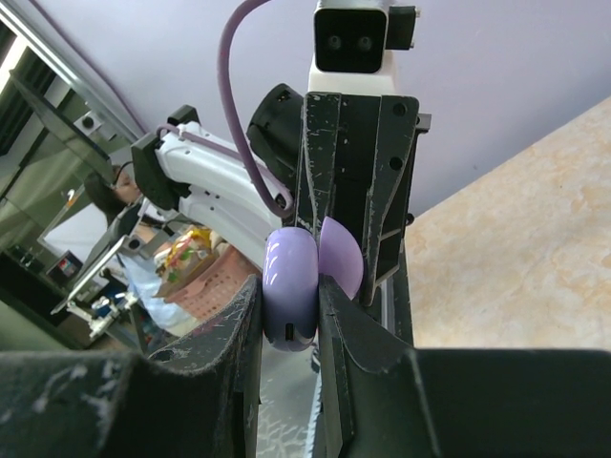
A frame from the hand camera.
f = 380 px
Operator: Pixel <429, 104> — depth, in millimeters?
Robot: roughly 686 mm
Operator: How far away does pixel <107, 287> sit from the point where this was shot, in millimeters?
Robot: roughly 3209 mm
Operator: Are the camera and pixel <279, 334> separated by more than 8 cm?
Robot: yes
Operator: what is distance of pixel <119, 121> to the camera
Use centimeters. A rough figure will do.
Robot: roughly 79 cm
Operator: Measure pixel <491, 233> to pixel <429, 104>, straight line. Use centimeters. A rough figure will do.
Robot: roughly 28 cm
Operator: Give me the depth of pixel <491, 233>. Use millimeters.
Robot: roughly 544 mm
